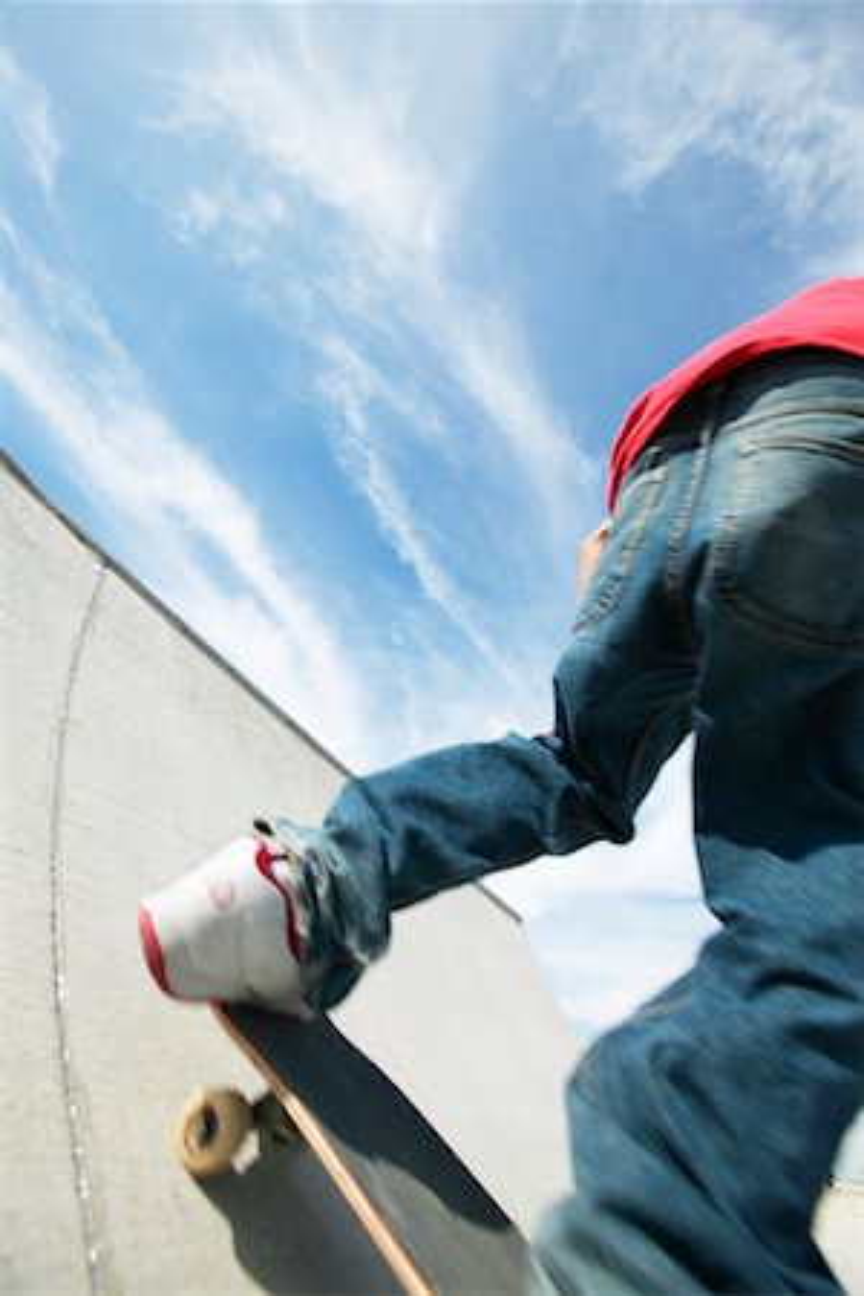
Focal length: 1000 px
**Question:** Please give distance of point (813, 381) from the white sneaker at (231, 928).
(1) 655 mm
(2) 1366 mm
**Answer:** 1

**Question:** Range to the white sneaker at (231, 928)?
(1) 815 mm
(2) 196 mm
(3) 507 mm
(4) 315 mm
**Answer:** 1

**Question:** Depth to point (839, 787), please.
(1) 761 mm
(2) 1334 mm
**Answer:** 1

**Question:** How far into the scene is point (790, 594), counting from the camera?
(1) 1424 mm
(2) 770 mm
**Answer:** 2

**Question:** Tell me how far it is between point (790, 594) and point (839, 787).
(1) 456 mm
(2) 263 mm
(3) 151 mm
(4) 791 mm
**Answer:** 3

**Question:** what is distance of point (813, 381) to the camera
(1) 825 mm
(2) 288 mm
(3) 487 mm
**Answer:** 1

